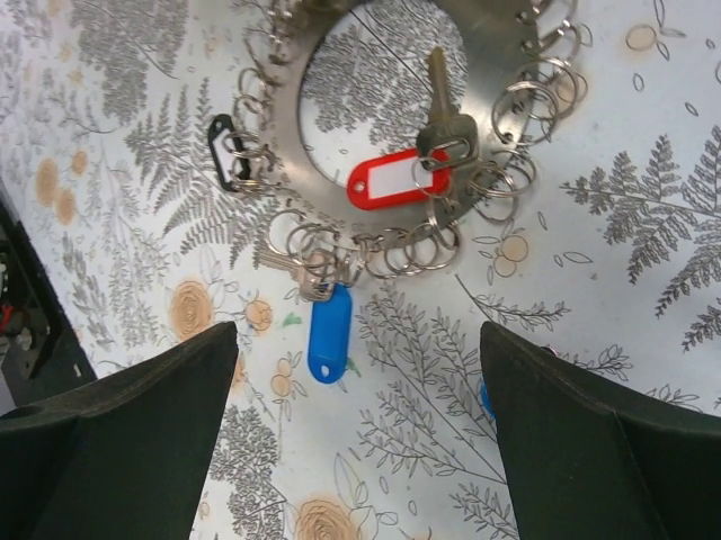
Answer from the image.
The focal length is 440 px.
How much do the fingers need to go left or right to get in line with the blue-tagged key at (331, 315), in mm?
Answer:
12 mm left
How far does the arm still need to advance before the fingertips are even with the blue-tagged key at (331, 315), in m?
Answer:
approximately 0.038 m
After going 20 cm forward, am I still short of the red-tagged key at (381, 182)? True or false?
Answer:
false
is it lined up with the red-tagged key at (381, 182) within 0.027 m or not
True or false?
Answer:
true
